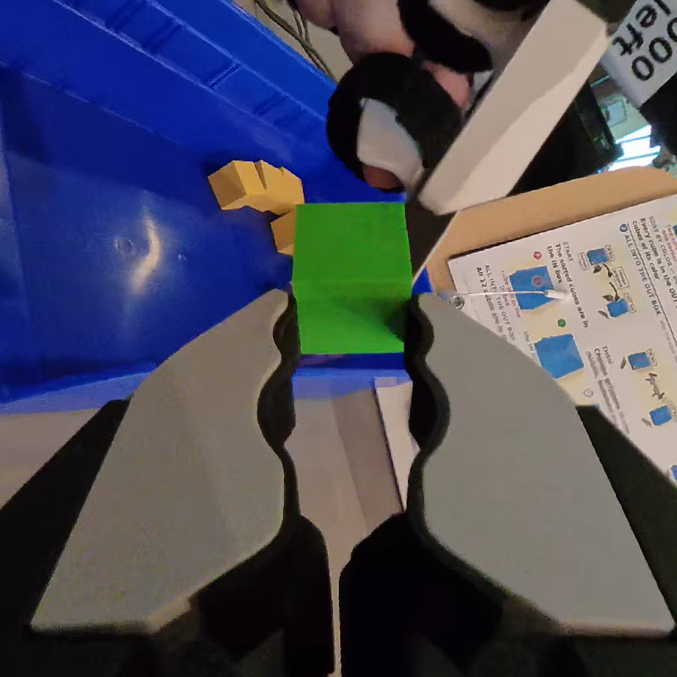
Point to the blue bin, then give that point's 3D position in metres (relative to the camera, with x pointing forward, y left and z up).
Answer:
(77, 170), at (0.328, 0.142, 0.092)

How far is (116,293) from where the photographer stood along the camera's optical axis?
322 mm

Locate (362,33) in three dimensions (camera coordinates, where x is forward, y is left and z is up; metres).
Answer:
(0.189, -0.008, 0.097)

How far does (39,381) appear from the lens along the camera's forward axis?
0.217 meters

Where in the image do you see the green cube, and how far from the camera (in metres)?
(351, 277), 0.121 metres

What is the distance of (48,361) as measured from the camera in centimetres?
27.5

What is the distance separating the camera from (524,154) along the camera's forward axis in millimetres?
123

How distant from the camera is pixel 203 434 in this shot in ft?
0.291

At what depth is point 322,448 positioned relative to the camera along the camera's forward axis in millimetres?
436

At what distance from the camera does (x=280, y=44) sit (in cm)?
35.6

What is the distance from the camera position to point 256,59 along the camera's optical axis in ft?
1.183

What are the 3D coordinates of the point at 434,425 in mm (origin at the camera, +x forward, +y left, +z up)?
(93, -16, -14)
